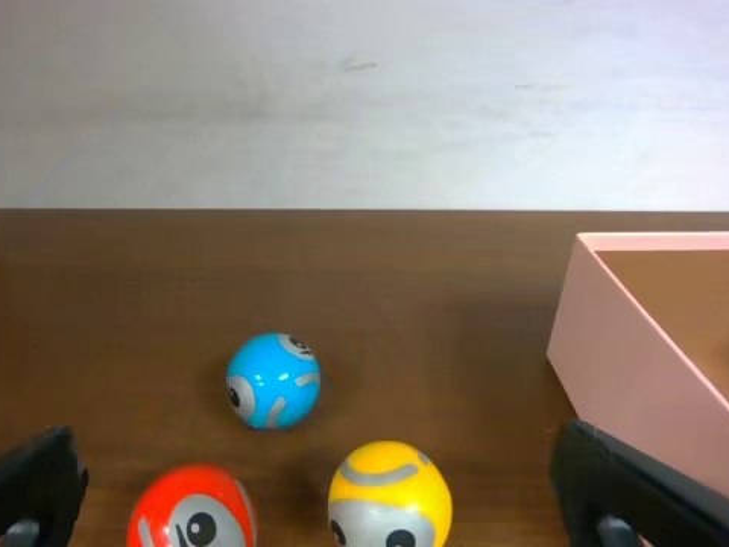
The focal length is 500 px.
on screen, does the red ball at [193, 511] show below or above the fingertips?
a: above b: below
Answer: b
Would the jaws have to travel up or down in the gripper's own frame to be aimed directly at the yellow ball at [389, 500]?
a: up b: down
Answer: b
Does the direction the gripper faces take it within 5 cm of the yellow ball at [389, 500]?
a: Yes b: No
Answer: b
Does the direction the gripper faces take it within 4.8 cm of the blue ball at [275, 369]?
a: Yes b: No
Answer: b
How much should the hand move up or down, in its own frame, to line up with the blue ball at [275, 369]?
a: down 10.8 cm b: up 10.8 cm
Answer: a
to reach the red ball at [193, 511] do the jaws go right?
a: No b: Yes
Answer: a
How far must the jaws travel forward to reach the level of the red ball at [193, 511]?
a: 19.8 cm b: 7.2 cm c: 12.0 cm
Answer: b
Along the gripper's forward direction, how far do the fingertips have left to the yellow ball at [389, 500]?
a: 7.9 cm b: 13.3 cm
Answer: a
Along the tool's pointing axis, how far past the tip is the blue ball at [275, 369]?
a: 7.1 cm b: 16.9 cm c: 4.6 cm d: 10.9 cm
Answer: b
